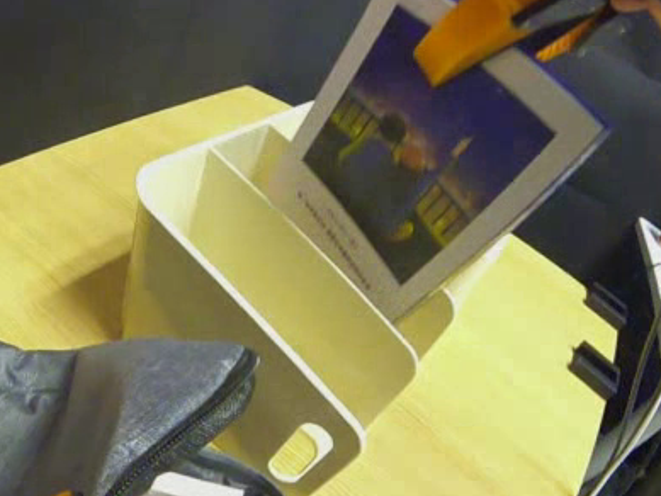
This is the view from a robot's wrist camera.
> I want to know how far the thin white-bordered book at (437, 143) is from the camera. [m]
About 0.335 m.
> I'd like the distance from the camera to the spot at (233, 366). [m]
About 0.164 m.
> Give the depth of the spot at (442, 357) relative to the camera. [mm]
About 597 mm.
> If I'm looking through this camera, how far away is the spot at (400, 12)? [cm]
About 32.9 cm.
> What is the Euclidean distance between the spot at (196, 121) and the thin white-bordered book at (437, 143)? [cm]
About 55.6 cm.
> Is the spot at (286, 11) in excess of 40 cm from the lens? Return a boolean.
True
